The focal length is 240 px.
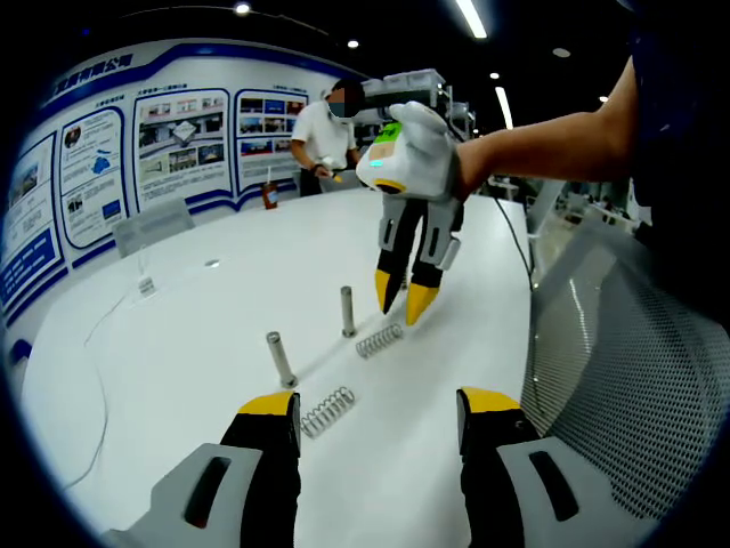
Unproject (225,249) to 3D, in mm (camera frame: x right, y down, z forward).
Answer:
(-377, -80, 535)

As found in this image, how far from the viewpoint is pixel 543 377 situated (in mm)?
202

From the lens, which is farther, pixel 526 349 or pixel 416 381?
pixel 526 349

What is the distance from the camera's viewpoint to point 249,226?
2.407 feet

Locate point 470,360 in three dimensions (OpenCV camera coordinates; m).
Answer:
(0.101, 0.082, 0.226)

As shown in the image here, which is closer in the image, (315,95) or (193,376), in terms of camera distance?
(193,376)

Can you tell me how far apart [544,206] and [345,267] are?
1055mm

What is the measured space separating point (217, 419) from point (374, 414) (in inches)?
5.50

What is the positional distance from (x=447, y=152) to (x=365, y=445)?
23.7 cm

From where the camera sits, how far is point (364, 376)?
0.213 metres

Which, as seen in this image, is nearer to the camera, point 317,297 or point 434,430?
point 434,430

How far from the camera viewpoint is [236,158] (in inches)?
72.50

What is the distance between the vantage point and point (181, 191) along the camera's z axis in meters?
1.497

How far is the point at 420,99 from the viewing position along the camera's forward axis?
84.52 inches

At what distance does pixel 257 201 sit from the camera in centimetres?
222.0

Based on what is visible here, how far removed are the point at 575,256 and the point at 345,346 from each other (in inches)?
13.57

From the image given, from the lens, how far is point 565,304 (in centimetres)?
25.6

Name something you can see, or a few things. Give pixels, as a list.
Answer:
- grey mesh chair (616, 365)
